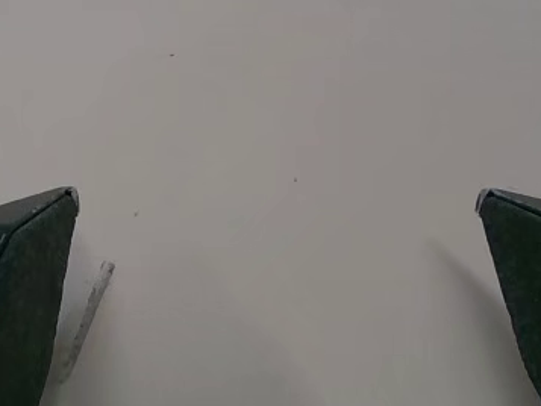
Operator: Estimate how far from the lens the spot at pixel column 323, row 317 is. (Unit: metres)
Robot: 0.110 metres.
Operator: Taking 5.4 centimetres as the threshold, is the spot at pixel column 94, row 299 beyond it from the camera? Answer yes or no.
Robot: Yes.
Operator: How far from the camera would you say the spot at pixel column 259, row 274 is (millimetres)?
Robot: 115 millimetres.
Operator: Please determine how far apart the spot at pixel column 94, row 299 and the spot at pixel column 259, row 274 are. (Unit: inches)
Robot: 1.2 inches.
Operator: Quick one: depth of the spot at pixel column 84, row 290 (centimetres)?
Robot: 10.9 centimetres.
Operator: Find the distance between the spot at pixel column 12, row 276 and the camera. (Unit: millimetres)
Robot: 71 millimetres.
